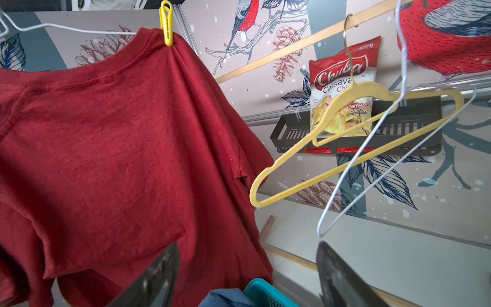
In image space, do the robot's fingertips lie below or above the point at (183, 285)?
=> above
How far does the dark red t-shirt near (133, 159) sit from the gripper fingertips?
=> 31.2 cm
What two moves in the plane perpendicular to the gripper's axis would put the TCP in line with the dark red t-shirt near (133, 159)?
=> left 21.3 cm, down 6.7 cm
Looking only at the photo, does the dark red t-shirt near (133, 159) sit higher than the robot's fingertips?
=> yes
